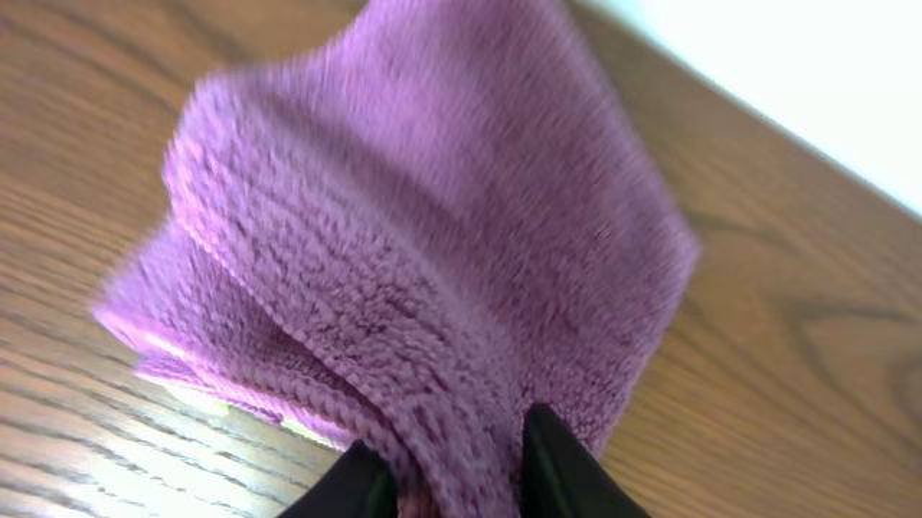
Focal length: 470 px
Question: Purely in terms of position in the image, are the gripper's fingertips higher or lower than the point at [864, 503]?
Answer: higher

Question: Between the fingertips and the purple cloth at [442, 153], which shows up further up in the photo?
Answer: the purple cloth at [442, 153]

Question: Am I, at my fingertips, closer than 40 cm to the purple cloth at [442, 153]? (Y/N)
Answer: Y

